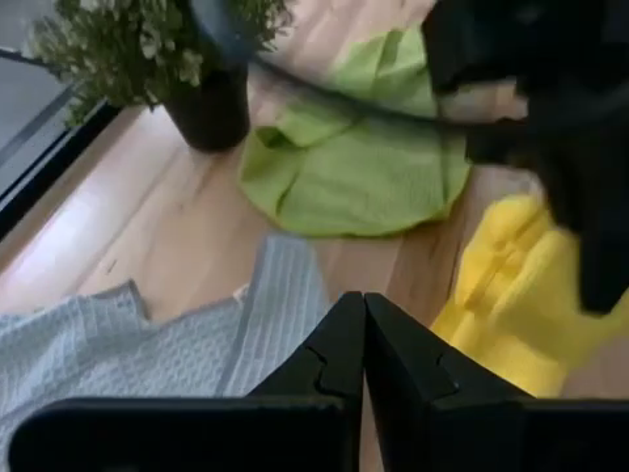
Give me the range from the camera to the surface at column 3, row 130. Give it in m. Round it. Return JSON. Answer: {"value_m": 1.75}
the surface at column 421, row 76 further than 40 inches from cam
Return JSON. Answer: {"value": false}
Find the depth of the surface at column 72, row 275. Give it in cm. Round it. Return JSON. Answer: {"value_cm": 34}
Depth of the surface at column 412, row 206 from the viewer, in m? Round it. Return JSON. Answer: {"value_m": 0.34}
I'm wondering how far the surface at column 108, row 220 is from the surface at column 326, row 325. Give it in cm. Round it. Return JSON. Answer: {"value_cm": 33}
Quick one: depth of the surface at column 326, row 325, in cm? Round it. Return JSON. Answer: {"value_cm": 8}
